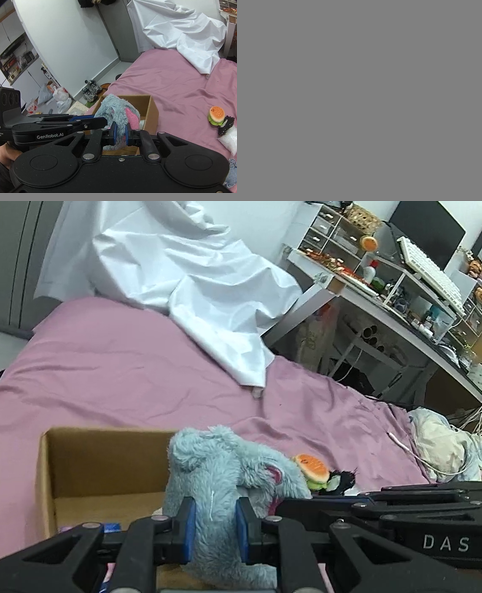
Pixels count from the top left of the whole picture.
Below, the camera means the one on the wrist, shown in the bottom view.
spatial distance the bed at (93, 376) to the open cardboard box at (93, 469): 0.198 m
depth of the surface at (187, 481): 0.157 m
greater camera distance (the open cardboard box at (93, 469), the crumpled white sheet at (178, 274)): the crumpled white sheet
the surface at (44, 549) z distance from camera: 0.067 m
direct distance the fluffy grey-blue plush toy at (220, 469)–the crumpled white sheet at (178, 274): 0.654 m
